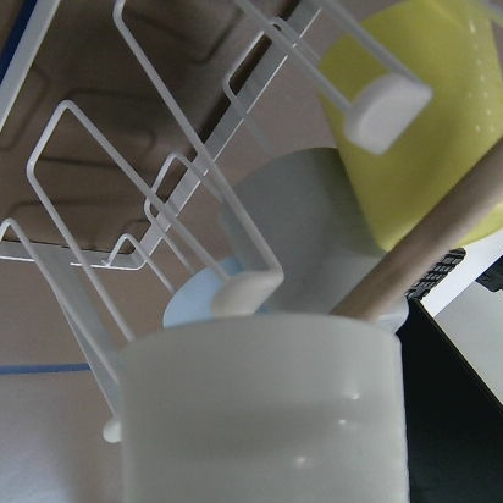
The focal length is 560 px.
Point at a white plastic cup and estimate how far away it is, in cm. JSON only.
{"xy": [265, 451], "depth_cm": 9.2}
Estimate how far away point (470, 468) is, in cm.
58.3
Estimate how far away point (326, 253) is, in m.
0.242
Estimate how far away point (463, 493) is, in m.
0.590
